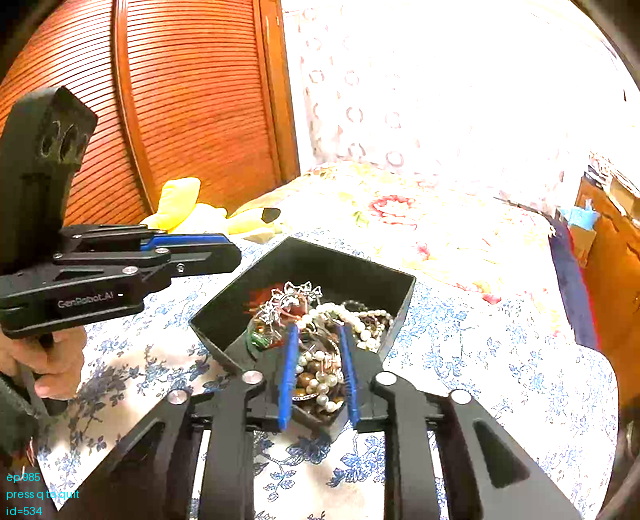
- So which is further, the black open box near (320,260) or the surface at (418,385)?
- The black open box near (320,260)
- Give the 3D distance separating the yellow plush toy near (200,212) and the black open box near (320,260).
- 0.536 metres
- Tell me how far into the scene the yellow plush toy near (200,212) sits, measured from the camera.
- 0.619 metres
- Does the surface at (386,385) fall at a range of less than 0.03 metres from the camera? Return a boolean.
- False
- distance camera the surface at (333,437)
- 0.129 metres
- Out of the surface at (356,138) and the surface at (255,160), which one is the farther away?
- The surface at (356,138)
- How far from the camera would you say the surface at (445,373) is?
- 0.169 metres
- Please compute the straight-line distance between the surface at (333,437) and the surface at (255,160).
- 1.202 metres
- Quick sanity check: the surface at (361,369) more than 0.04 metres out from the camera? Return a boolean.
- True
